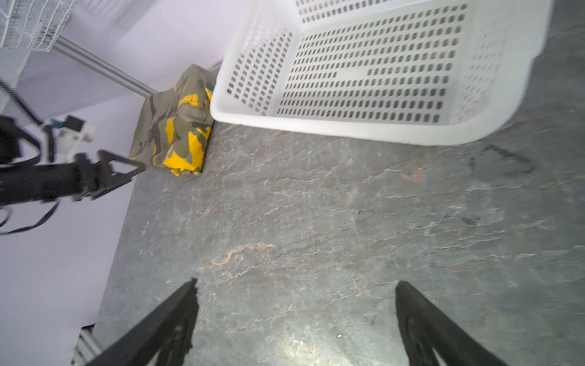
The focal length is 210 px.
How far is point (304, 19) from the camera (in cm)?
37.8
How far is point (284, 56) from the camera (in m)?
0.391
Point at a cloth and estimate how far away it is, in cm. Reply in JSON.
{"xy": [175, 121], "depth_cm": 50.6}
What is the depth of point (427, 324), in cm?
7.1
